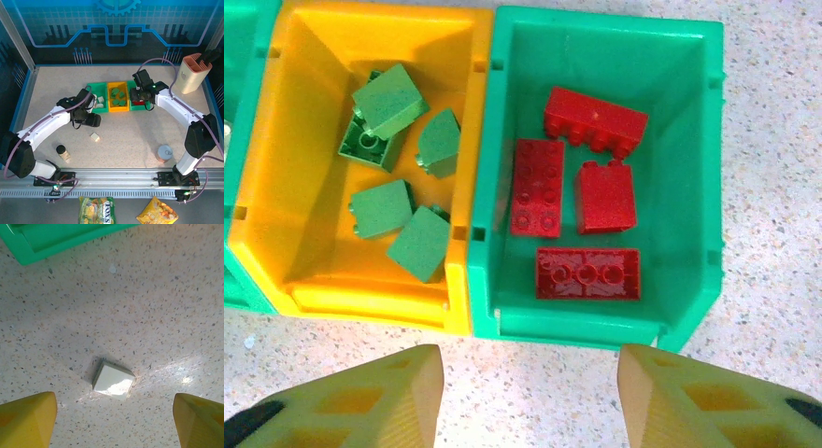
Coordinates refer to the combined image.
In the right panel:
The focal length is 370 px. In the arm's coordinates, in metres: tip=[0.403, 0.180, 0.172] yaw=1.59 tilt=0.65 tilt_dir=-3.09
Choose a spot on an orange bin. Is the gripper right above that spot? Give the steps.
Orange bin: at (309, 280)
Spot straight below the gripper: (534, 327)
Error right in the picture ≈ -0.138 m
Error up in the picture ≈ 0.028 m
Picture right, in the arm's axes = (cos(yaw), sin(yaw)) = (cos(1.59), sin(1.59)) = (-0.019, 1.000)
Picture up, in the arm's axes = (-sin(yaw), cos(yaw)) = (-1.000, -0.019)
Move = error right * picture right + error up * picture up = -0.138 * (-0.019, 1.000) + 0.028 * (-1.000, -0.019) = (-0.025, -0.139) m
Goal = tip + move = (0.403, 0.180) + (-0.025, -0.139) = (0.378, 0.041) m
Length of the move = sqrt((-0.025)^2 + (-0.139)^2) = 0.141 m
Lined up (within 0.02 m)? 0.141 >= 0.02, so no
